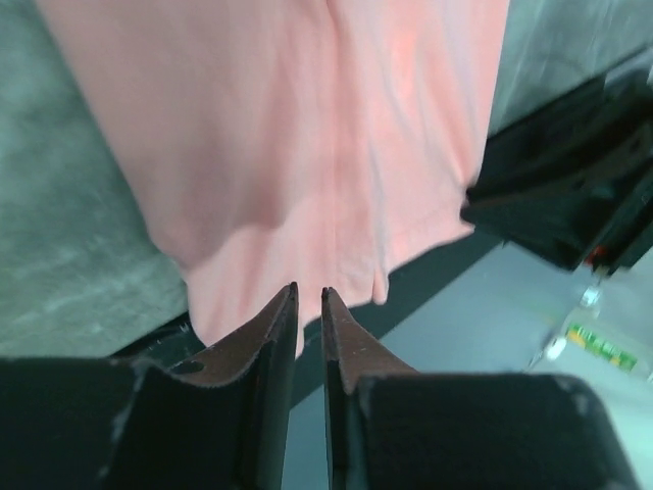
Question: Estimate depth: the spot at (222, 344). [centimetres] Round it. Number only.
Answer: 9

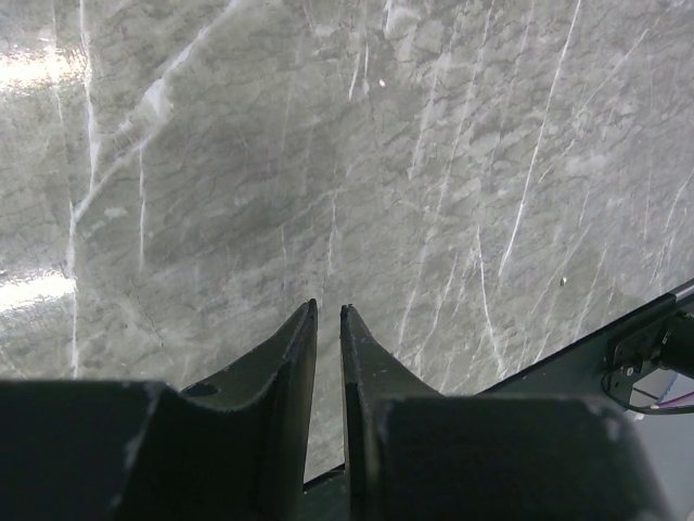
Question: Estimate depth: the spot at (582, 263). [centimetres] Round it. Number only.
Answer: 38

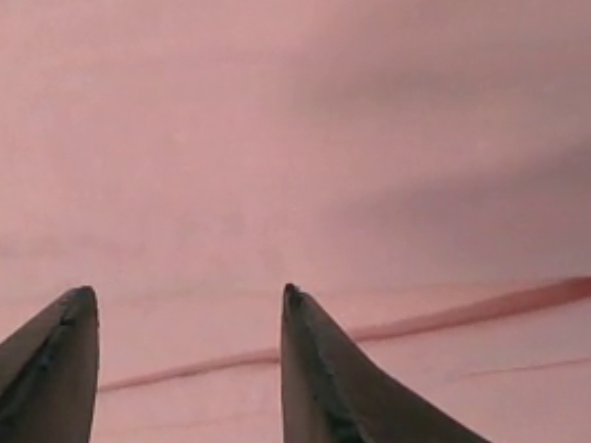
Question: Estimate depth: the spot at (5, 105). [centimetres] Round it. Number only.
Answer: 23

